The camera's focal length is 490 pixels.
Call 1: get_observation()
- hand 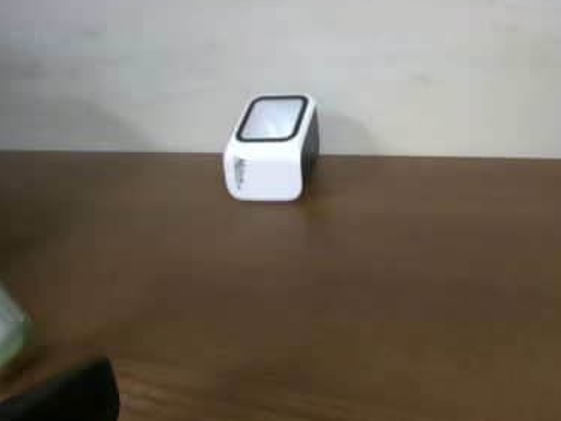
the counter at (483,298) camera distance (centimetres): 36
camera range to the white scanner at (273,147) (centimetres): 54
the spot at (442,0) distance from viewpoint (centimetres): 52
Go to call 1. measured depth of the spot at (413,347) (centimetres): 33
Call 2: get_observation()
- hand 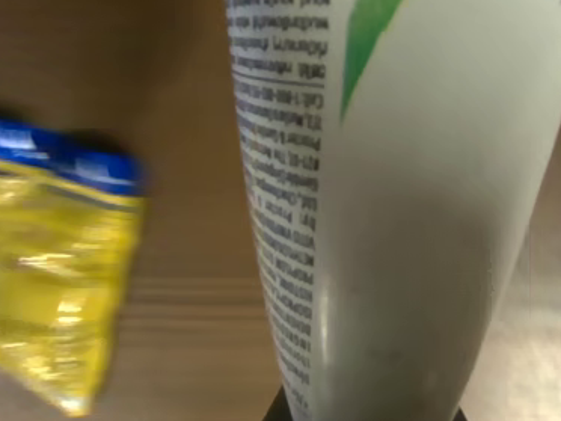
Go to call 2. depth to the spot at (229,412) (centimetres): 33
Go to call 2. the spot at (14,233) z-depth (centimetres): 29
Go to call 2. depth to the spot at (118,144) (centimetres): 29
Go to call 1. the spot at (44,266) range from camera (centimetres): 52
